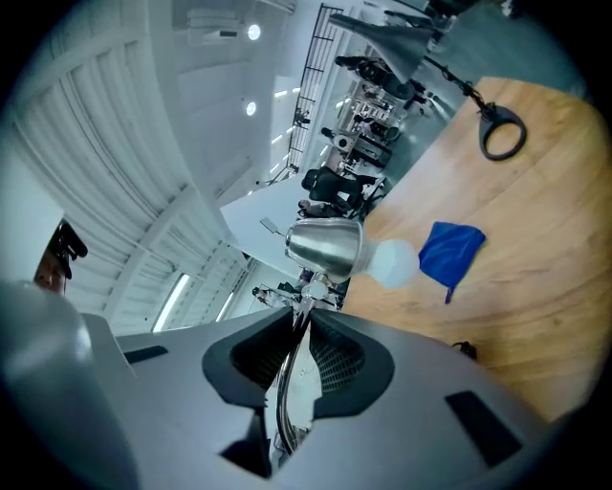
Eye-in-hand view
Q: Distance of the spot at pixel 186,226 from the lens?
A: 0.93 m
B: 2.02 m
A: B
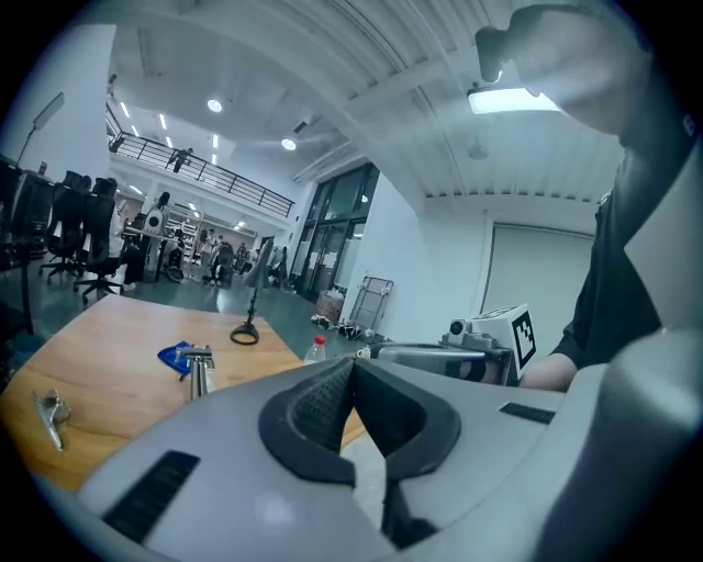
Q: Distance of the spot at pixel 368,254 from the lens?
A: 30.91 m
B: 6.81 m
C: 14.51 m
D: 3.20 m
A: D
